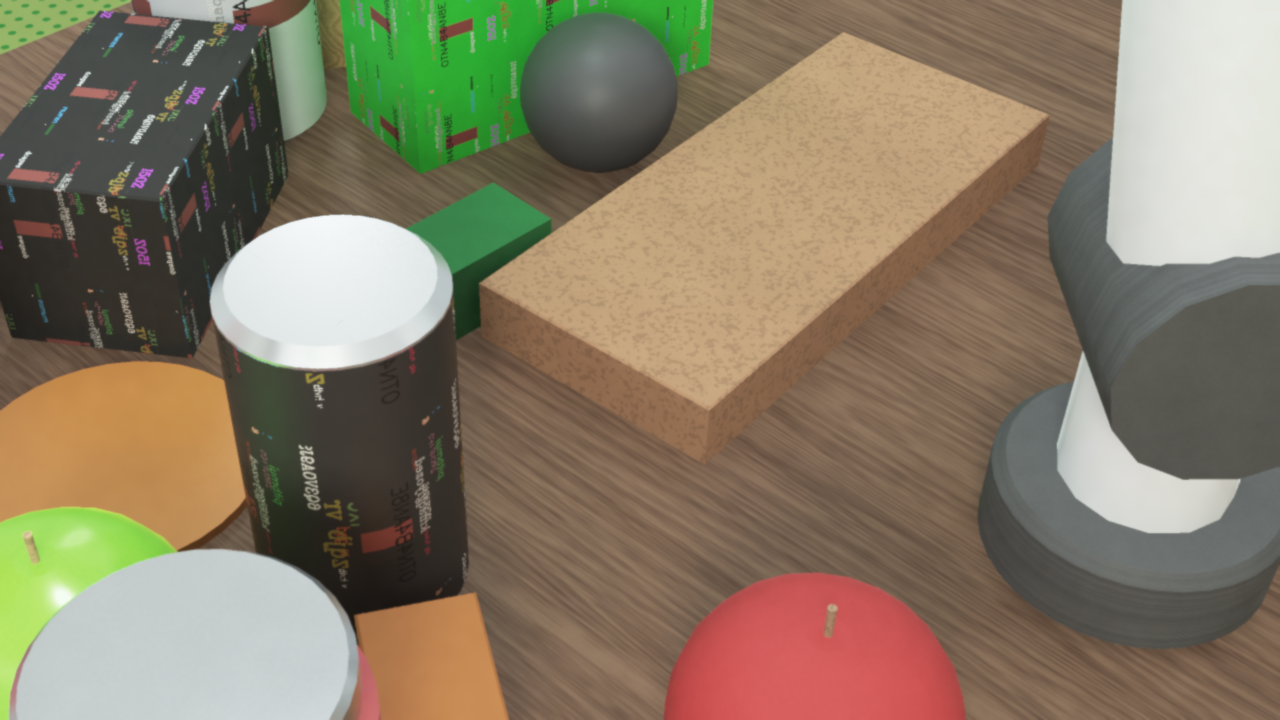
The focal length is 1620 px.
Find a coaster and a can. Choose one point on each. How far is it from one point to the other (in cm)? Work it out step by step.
Coaster: pixel (126, 449), depth ≈ 56.0 cm
Can: pixel (348, 407), depth ≈ 43.4 cm
Offset in the image plane ≈ 10.1 cm
Depth offset = 56.0 - 43.4 = 12.6 cm
Distance = √(offset in the image plane² + depth offset²) = √(10.1² + 12.6²) = 16.1 cm
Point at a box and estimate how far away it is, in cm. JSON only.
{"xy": [761, 241], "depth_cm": 62.2}
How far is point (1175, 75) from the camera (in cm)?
40.3
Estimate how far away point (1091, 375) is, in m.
0.49
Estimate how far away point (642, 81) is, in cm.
65.9
